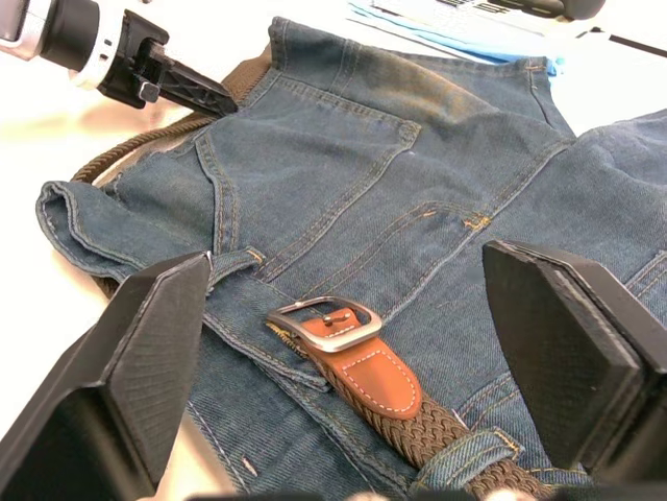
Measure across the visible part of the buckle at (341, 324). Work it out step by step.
Actual size ≈ 4.8 cm
Edge pixels: (275, 324), (381, 324)
Size in pixels = 381 - 275 = 106 px
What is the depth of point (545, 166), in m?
0.285
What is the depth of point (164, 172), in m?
0.274
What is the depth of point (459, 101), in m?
0.349
